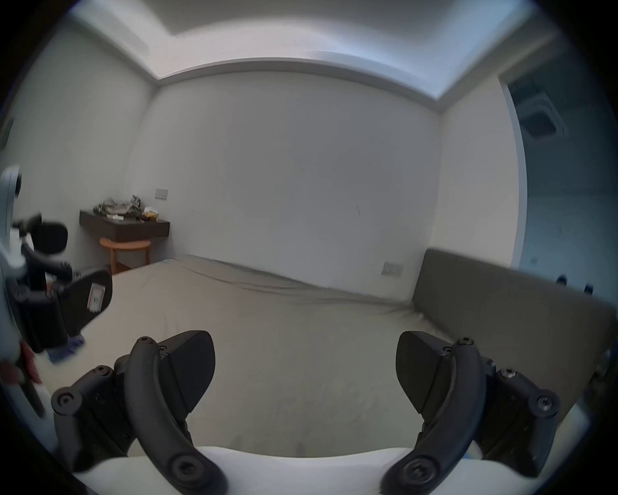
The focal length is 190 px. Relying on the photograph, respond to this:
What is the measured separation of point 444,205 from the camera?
4.042ft

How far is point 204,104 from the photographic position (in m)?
1.284

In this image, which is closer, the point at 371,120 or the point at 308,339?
the point at 308,339

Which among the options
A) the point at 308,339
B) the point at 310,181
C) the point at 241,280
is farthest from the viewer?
the point at 310,181

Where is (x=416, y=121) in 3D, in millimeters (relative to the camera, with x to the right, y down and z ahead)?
(973, -1136, 1266)

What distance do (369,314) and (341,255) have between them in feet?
1.641

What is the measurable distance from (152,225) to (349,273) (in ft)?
5.537

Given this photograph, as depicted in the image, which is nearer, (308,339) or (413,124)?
(308,339)

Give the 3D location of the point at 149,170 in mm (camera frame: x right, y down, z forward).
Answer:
(-1632, -795, 1364)

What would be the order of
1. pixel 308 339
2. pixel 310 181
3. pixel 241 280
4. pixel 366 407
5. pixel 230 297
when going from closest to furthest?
pixel 366 407 < pixel 308 339 < pixel 230 297 < pixel 241 280 < pixel 310 181

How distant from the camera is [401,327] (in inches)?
37.70

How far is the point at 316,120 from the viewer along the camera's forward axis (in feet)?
4.276

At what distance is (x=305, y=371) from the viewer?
0.543 metres

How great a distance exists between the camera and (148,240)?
1.196 metres

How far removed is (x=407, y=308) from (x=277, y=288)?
98.6 cm

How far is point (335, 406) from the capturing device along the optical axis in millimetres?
409

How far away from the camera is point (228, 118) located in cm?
131.0

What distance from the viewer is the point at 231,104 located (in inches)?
50.85

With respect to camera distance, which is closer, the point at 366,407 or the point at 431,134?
the point at 366,407

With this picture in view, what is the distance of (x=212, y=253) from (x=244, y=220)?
40.7 cm

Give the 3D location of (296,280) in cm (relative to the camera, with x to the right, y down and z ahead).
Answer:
(-9.6, 25.6, 145.7)

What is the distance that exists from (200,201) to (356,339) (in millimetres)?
1533

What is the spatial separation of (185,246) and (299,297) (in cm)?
113.3
